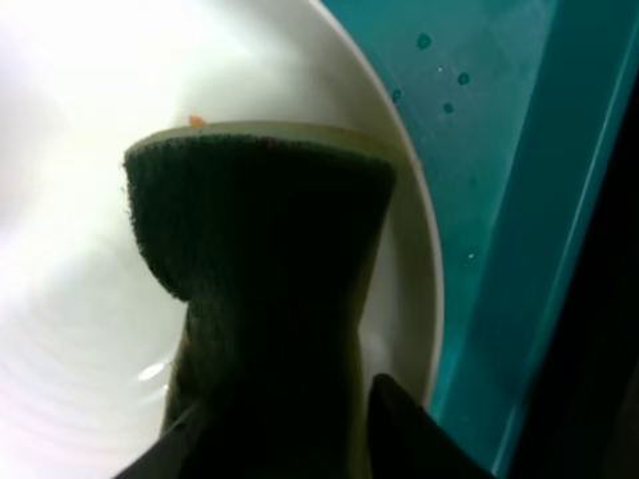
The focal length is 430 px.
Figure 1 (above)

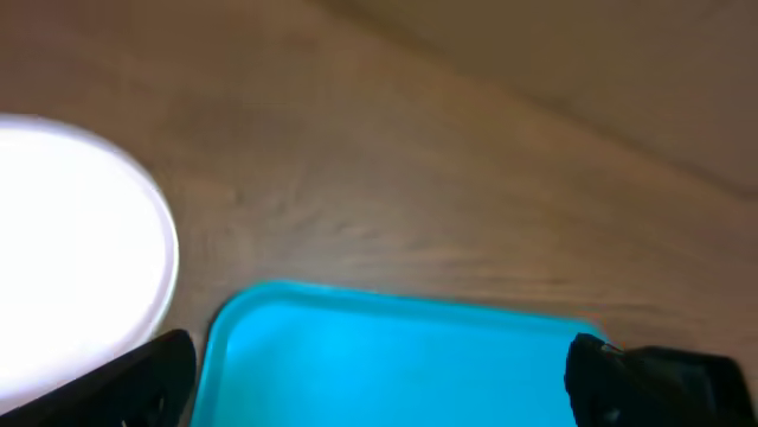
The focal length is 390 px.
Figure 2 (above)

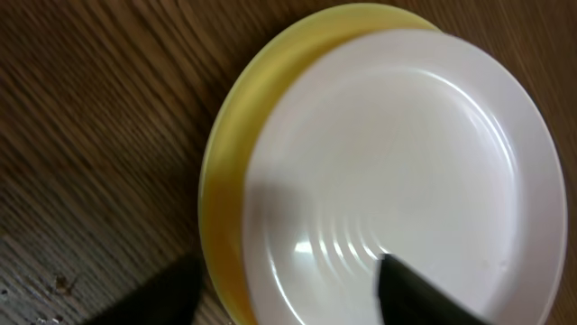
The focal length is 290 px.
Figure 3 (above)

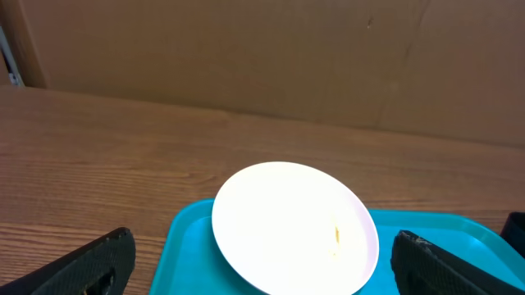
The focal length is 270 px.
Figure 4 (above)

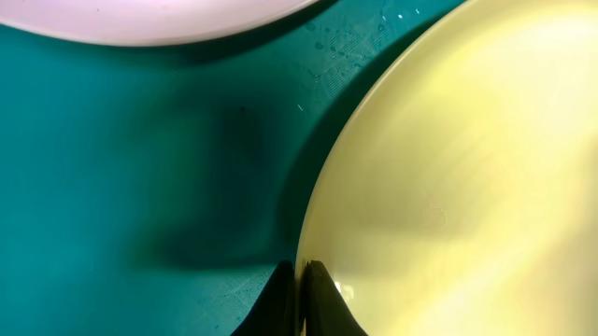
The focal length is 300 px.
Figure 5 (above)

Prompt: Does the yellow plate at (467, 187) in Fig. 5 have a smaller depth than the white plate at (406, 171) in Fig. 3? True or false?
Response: True.

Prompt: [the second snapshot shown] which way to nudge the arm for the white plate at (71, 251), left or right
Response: Left.

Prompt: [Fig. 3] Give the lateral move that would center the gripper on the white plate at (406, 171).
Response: Right 6.5 cm.

